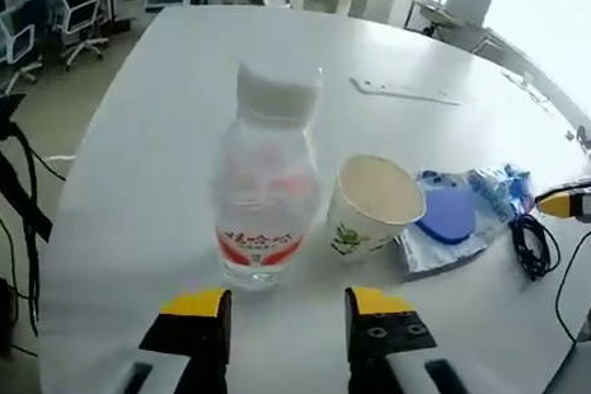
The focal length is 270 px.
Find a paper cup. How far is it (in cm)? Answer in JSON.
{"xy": [378, 200], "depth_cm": 21.8}
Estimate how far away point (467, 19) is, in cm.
209.6
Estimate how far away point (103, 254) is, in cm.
19.0
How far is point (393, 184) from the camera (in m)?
0.210
